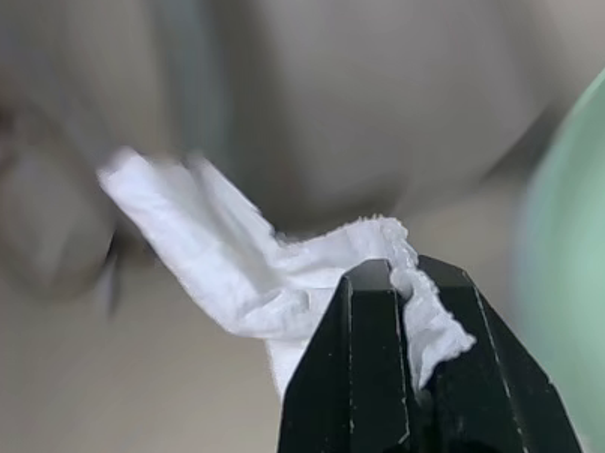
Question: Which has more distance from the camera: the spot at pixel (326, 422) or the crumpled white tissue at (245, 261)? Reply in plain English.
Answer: Seen from the camera, of the crumpled white tissue at (245, 261) and the spot at pixel (326, 422) the further one is the crumpled white tissue at (245, 261).

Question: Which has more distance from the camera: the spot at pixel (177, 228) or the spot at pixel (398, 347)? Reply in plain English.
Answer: Seen from the camera, of the spot at pixel (398, 347) and the spot at pixel (177, 228) the further one is the spot at pixel (177, 228).

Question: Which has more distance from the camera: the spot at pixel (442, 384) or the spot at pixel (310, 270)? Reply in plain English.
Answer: Seen from the camera, of the spot at pixel (310, 270) and the spot at pixel (442, 384) the further one is the spot at pixel (310, 270).

